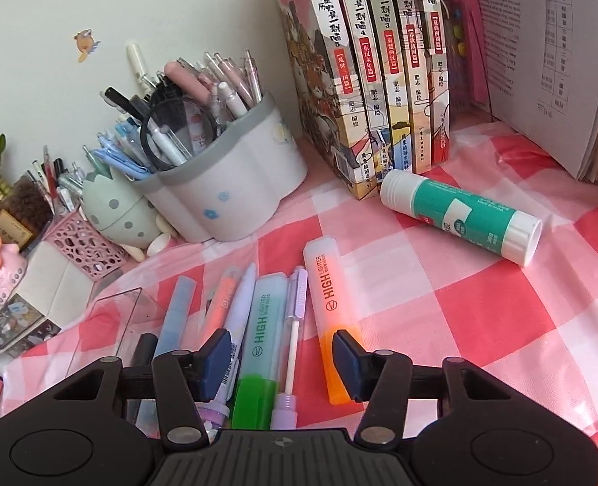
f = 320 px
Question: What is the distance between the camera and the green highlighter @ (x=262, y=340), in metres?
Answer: Along the camera's viewing axis, the green highlighter @ (x=262, y=340) is 0.196 m out.

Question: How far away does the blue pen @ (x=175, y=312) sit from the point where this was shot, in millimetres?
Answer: Seen from the camera, the blue pen @ (x=175, y=312) lies at a depth of 253 mm.

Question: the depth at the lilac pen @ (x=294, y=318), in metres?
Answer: The estimated depth of the lilac pen @ (x=294, y=318) from the camera is 0.202 m.

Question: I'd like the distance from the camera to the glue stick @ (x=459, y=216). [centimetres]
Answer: The range from the camera to the glue stick @ (x=459, y=216) is 18.2 cm.

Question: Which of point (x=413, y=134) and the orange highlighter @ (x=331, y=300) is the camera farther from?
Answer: Out of point (x=413, y=134) and the orange highlighter @ (x=331, y=300), the one further from the camera is point (x=413, y=134).

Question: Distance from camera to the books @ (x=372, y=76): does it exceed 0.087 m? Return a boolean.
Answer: True

